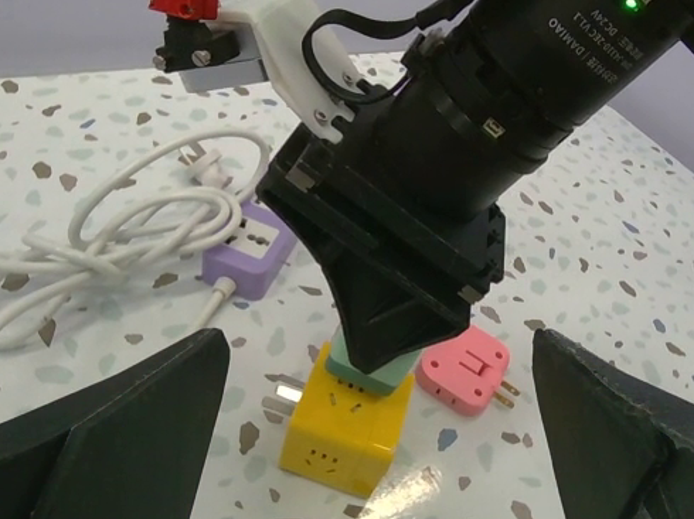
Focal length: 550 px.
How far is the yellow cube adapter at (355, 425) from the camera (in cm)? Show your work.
Real size: about 5.6 cm
Opposite edges: (299, 404), (396, 442)
Size in pixels = sqrt((396 - 299)^2 + (442 - 404)^2) = 104 px
Distance from the camera = focal length * real size / size in pixels = 550 * 5.6 / 104 = 29.6 cm
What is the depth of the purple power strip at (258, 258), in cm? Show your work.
Real size: about 4.2 cm
Opposite edges: (228, 240), (279, 271)
Size in pixels = sqrt((279 - 228)^2 + (271 - 240)^2) = 60 px
Distance from the camera = focal length * real size / size in pixels = 550 * 4.2 / 60 = 38.5 cm
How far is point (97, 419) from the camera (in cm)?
8.6
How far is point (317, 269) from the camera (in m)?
0.439
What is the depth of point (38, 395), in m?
0.315
